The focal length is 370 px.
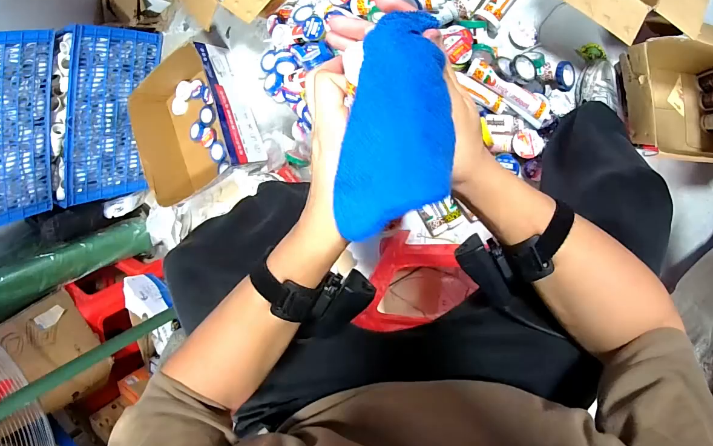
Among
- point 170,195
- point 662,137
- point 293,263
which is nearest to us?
point 293,263

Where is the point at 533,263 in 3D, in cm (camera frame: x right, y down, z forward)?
(14.5, 3.0, 28.1)

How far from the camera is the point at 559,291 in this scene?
281 millimetres

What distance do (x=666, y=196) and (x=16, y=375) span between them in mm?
1318

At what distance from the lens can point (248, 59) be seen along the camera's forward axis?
3.684 feet

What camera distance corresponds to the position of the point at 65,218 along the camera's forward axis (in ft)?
3.64

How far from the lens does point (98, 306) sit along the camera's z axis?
115.0 centimetres

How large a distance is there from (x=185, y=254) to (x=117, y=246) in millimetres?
966

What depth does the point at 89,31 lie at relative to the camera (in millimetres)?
939

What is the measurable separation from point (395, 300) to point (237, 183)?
0.64 metres

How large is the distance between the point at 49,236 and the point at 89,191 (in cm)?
24.1

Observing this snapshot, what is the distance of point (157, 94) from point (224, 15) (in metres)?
0.38

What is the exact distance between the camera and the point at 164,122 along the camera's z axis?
48.00 inches

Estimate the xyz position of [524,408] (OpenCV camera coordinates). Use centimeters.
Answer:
(13.1, 13.6, 23.6)

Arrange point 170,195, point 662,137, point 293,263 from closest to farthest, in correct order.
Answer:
1. point 293,263
2. point 662,137
3. point 170,195

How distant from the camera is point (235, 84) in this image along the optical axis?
43.14 inches

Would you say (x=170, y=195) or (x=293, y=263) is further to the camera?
(x=170, y=195)

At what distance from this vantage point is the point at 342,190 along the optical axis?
0.764 ft

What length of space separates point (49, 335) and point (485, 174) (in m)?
1.33

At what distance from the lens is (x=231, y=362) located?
29.9 cm

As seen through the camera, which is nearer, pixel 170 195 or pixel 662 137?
pixel 662 137

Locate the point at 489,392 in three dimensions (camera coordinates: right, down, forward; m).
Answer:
(0.115, 0.139, 0.277)
